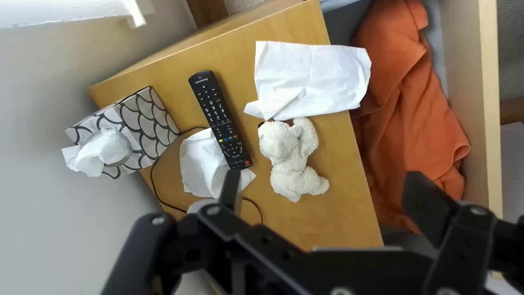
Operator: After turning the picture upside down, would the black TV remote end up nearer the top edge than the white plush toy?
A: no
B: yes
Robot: A
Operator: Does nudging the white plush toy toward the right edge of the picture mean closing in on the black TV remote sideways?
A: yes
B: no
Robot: B
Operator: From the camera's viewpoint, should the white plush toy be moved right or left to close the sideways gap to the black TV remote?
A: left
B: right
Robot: A
